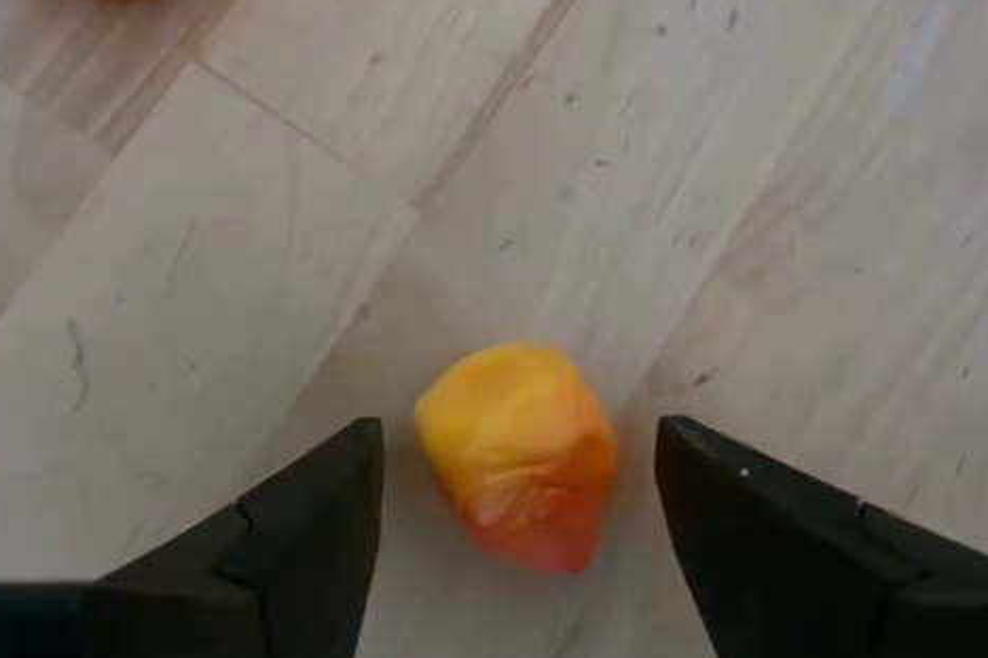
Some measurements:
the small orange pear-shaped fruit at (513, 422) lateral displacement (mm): 2 left
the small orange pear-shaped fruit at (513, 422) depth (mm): 93
